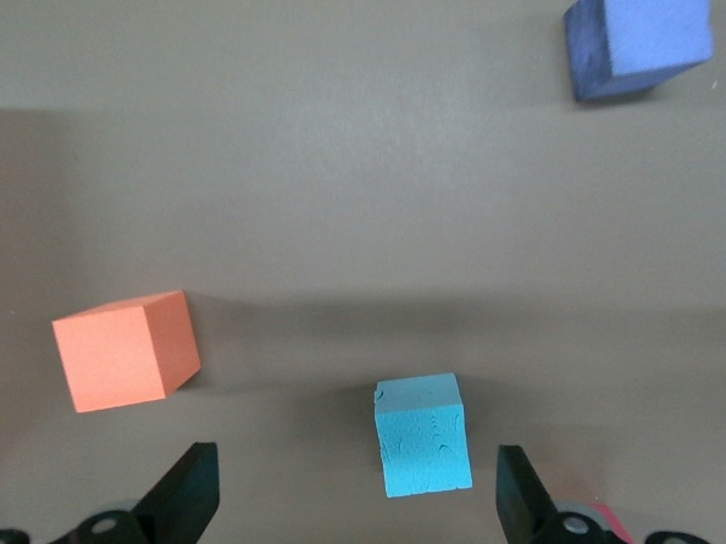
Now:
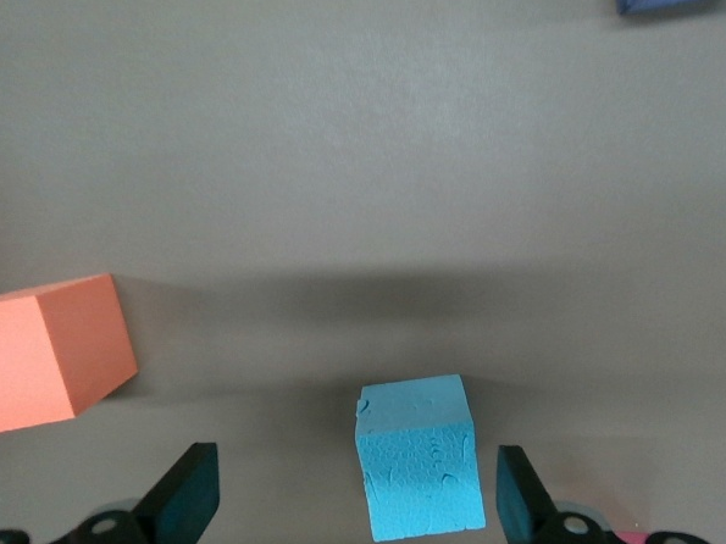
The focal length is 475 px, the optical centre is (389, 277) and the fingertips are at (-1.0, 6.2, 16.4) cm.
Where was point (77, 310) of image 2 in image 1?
[162, 317]
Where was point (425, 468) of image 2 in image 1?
[426, 440]
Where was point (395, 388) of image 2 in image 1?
[404, 383]
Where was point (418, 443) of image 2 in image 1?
[421, 421]
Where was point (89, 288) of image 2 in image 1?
[170, 301]
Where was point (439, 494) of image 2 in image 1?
[437, 460]
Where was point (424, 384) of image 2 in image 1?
[426, 380]
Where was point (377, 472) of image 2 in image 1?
[390, 442]
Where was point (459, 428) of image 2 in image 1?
[453, 410]
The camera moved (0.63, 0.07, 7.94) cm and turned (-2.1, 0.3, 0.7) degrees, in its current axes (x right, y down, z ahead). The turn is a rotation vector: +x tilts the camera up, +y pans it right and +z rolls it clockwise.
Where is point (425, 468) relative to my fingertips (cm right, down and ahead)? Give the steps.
In image 1: (426, 440)
Lens distortion: small
Without the rotation = (426, 440) rotated by (2.1, -0.3, -0.7) degrees = (425, 420)
Disparity in y = 420 − 468 = -48 px
Pixels from centre = 420 − 277 = 143 px
Depth = (focal length × move down − pixels from centre × move ahead) / disparity = (475 × 0.07 − 143 × 7.94) / (-48) = (33.25 − 1135.42) / (-48) = -1102.17 / (-48) = 23.0 cm
Right of the camera = (x − centre x) × depth / focal length = (425 − 389) × 23.0 / 475 = 1.7 cm
Down from the camera = (y − centre y) × depth / focal length = (468 − 277) × 23.0 / 475 = 9.2 cm
From the fingertips = (right, down, depth) − fingertips = (1.7, 9.2, 23.0) − (-1.0, 6.2, 16.4) = (2.7, 3.0, 6.6) cm
Would closing now pinch that exact spot? no
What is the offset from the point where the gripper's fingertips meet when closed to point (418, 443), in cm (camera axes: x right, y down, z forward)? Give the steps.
In image 1: (421, 421)
Lens distortion: small
Without the rotation = (421, 421) rotated by (2.1, -0.3, -0.7) degrees = (420, 402)
Disparity in y = 402 − 443 = -41 px
Pixels from centre = 402 − 277 = 125 px
Depth = (focal length × move down − pixels from centre × move ahead) / disparity = (475 × 0.07 − 125 × 7.94) / (-41) = (33.25 − 992.5) / (-41) = -959.25 / (-41) = 23.4 cm
Right of the camera = (x − centre x) × depth / focal length = (418 − 389) × 23.4 / 475 = 1.4 cm
Down from the camera = (y − centre y) × depth / focal length = (443 − 277) × 23.4 / 475 = 8.2 cm
From the fingertips = (right, down, depth) − fingertips = (1.4, 8.2, 23.4) − (-1.0, 6.2, 16.4) = (2.4, 2.0, 7.0) cm
Would closing now pinch that exact spot? no
